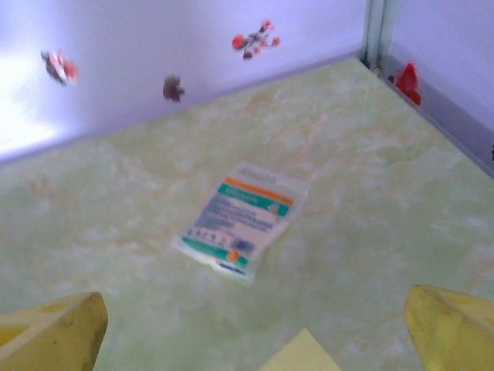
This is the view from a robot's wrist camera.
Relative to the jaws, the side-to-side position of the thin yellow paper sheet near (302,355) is 3.7 centimeters to the right.
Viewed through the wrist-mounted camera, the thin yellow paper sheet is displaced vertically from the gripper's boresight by 12.8 centimeters down.
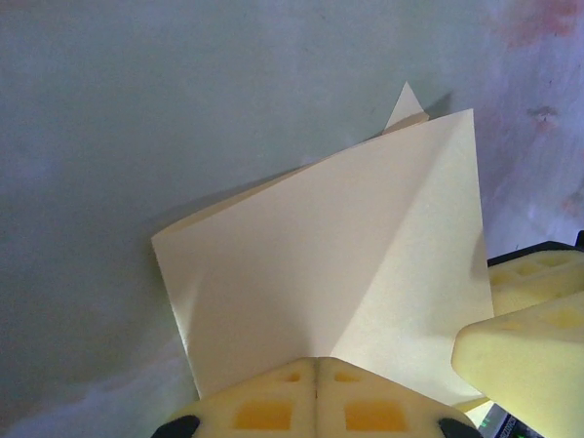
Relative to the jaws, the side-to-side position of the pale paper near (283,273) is 0.7 centimeters to the left.
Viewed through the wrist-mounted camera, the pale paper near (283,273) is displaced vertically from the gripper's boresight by 2.8 centimeters up.
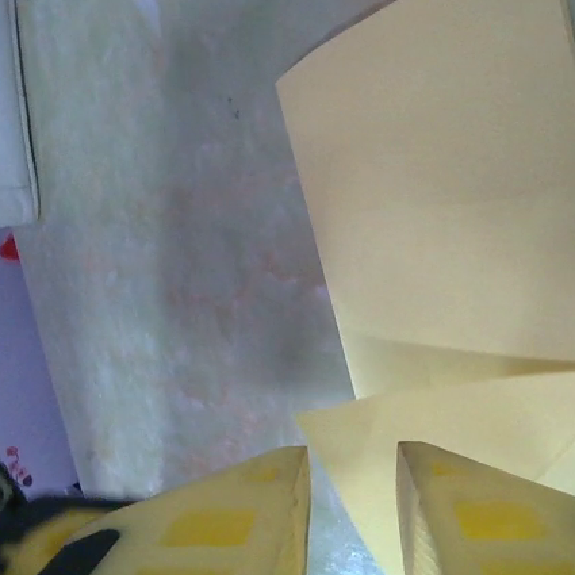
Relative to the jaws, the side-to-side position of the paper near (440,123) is 2.4 centimeters to the right.
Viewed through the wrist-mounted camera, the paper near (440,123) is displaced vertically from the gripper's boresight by 4.7 centimeters up.
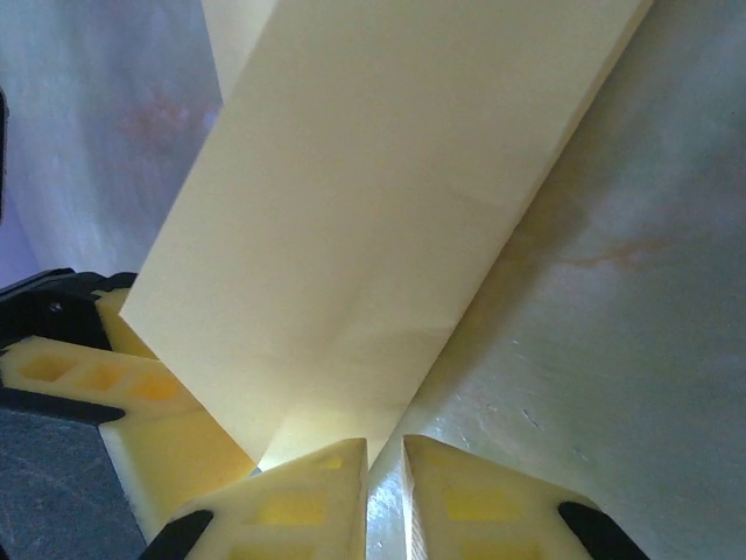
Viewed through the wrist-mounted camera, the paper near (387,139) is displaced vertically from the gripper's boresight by 6.3 centimeters up.
